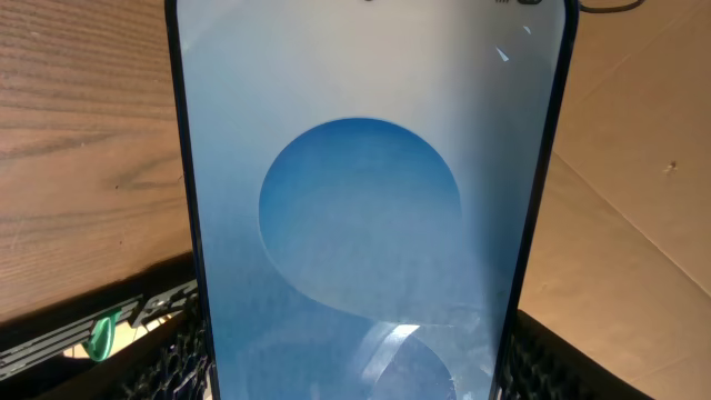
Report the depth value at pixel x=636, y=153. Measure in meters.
0.674

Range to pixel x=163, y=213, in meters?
0.313

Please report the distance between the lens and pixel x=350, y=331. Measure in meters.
0.085

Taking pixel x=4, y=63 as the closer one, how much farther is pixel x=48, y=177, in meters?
0.056

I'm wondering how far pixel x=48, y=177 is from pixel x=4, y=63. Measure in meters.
0.077

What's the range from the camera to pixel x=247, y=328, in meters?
0.085

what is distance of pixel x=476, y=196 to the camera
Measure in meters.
0.075

